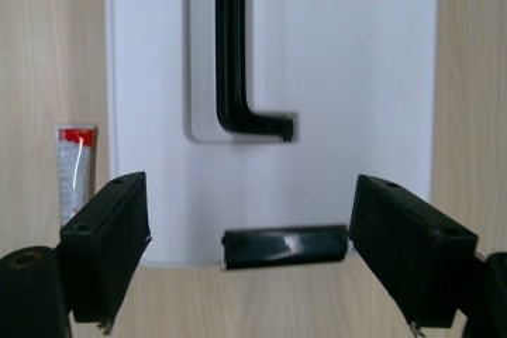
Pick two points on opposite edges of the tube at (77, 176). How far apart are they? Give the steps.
Actual size ≈ 2.7 cm
Edge pixels: (58, 176), (89, 176)
Apparent size = 89 - 58 = 31 px
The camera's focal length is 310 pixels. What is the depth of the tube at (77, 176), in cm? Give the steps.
Distance = focal length × actual size / apparent size = 310 × 2.7 / 31 = 27.0 cm
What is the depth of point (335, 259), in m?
0.169
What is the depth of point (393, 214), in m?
0.080
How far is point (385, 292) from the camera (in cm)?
34.0
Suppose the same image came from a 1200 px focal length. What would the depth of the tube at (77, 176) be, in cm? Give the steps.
Distance = focal length × actual size / apparent size = 1200 × 2.7 / 31 = 104.5 cm
